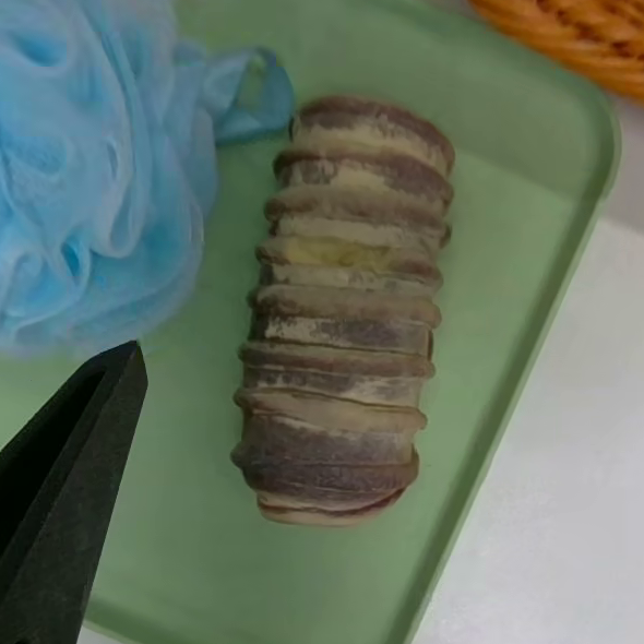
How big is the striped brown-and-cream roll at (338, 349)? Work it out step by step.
Actual span: about 14.7 cm
Endpoints: (312, 524), (376, 101)
Span in the image = sqrt((376 - 312)^2 + (524 - 101)^2) = 428 px
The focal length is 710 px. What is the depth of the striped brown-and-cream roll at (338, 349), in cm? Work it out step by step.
Depth = focal length * actual span / span in the image = 710 * 14.7 / 428 = 24.4 cm
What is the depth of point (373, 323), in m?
0.238
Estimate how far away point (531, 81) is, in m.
0.274
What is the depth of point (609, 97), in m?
0.281
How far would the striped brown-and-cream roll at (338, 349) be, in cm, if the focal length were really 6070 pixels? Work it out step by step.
Depth = focal length * actual span / span in the image = 6070 * 14.7 / 428 = 208.5 cm
